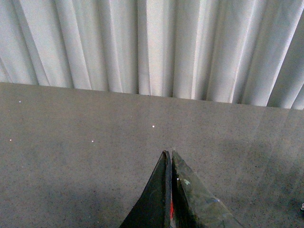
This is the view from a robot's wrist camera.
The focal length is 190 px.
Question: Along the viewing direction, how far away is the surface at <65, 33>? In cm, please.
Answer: ~63.6 centimeters

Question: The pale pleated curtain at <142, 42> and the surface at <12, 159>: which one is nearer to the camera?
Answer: The surface at <12, 159>

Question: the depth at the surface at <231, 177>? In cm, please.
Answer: ~39.4 centimeters

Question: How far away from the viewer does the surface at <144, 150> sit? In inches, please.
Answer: ~18.4 inches

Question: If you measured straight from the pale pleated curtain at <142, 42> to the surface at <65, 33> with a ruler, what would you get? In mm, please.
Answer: ~266 millimeters

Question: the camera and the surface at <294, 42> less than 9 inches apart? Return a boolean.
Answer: False

